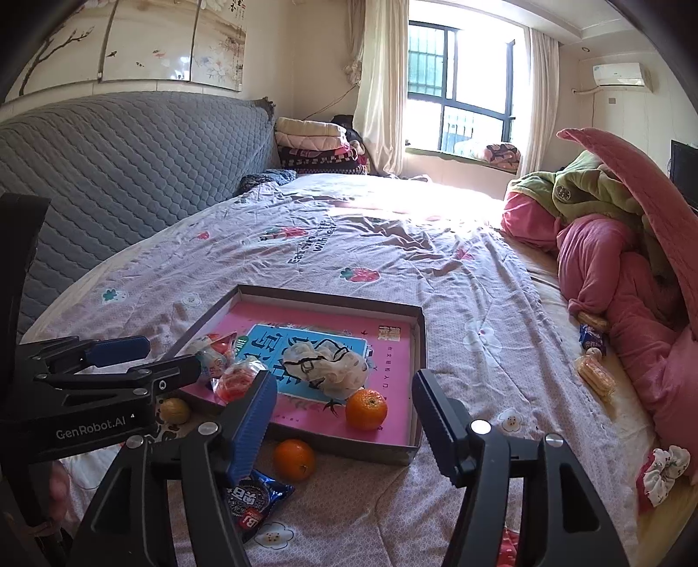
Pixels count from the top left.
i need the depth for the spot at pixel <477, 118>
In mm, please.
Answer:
Roughly 2534 millimetres from the viewpoint.
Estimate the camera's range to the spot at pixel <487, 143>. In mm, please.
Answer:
Somewhere near 2182 millimetres.
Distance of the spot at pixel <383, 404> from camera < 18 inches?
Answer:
Yep.
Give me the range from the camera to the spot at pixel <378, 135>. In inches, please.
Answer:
Depth: 86.4 inches.
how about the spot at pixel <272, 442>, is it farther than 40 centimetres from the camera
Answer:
Nope.
